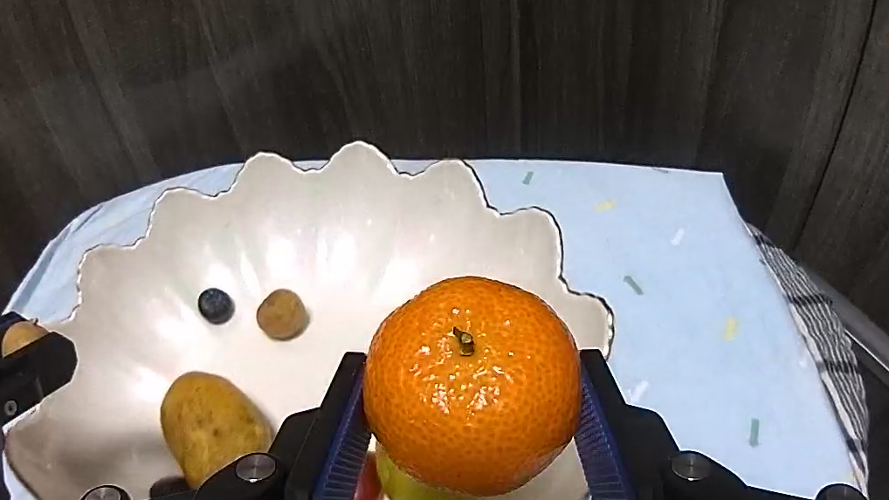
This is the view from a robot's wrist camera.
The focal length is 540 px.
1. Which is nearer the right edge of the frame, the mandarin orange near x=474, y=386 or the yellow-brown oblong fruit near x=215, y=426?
The mandarin orange
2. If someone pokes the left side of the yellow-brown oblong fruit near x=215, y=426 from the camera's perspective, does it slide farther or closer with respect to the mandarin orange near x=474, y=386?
Closer
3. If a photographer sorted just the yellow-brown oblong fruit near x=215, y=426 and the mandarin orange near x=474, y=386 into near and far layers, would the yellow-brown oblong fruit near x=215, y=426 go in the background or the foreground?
The background
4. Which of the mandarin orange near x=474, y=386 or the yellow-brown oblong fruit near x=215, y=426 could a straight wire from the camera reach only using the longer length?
The yellow-brown oblong fruit
